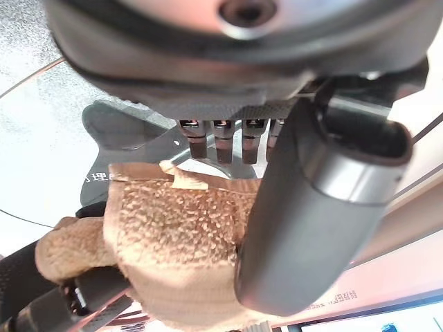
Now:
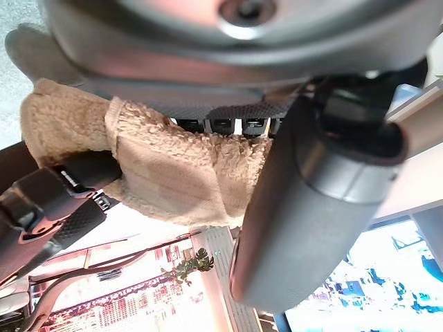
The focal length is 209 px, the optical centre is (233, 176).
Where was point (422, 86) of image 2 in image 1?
on the gripper
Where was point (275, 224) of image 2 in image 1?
on the gripper
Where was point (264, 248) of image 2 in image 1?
on the gripper
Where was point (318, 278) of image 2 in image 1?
on the gripper
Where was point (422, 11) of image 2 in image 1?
on the gripper
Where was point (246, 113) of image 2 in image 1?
on the gripper
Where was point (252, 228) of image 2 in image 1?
on the gripper
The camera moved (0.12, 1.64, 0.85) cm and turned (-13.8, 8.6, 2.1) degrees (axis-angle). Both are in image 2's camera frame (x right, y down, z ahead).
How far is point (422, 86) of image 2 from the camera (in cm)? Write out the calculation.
In image 1: it moves with the camera, so can't triangulate
Depth by eye: about 5.2 cm
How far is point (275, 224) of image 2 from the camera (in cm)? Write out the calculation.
In image 1: it moves with the camera, so can't triangulate
Depth by eye: about 6.8 cm
